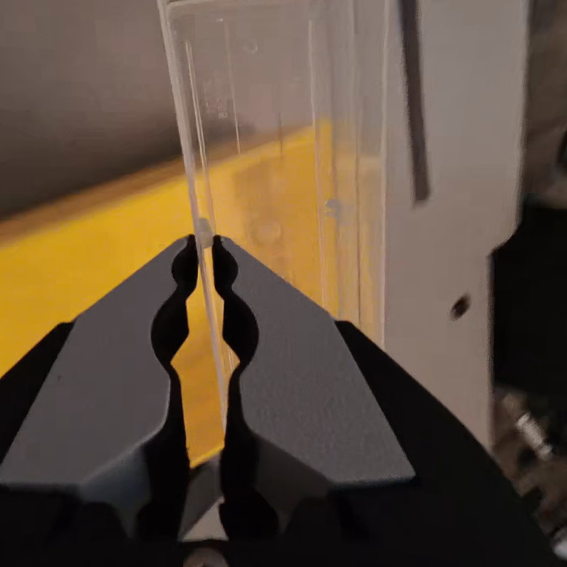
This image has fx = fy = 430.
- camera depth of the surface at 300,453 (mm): 70
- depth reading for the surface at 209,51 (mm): 139
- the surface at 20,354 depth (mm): 310
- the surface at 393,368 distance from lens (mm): 89
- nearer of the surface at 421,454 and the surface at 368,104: surface at 421,454
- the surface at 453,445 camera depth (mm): 75
